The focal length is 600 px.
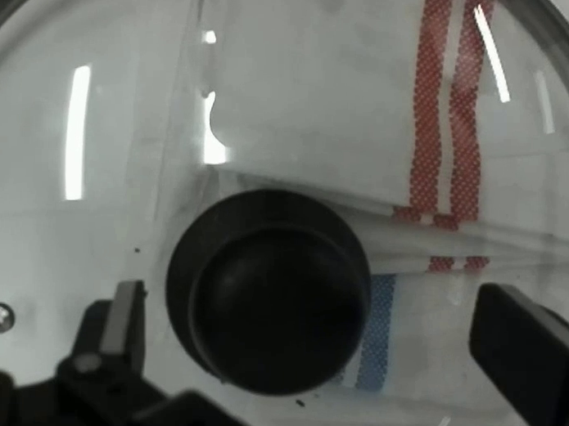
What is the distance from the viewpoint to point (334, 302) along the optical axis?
0.529ft

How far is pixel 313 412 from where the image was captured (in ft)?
0.73

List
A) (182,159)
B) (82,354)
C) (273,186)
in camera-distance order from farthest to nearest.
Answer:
1. (182,159)
2. (273,186)
3. (82,354)

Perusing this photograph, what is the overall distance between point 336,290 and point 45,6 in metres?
0.14

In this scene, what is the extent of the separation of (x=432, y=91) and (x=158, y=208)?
0.325 feet

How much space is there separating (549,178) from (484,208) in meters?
0.03

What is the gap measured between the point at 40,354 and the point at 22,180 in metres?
0.06

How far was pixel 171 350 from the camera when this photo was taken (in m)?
0.22

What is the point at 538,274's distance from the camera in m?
0.23

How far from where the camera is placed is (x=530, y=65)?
0.688 feet

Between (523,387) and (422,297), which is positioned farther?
(422,297)

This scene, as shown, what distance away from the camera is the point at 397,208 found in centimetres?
19.3

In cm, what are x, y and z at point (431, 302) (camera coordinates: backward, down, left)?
(-22.4, 3.2, -5.1)

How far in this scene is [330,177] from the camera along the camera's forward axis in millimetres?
185

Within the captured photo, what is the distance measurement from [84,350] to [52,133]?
0.377ft

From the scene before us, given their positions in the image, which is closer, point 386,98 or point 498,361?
point 498,361

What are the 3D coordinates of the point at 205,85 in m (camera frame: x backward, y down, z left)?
(-0.200, -0.043, 0.027)

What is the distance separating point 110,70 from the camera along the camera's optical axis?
211 mm

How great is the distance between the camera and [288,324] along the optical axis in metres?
0.16

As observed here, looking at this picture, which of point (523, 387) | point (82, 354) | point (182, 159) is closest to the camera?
point (82, 354)

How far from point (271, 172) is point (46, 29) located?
100 mm

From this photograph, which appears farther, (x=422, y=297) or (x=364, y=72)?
(x=422, y=297)

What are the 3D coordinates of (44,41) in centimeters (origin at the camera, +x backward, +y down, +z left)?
(-20.7, -6.2, 8.5)
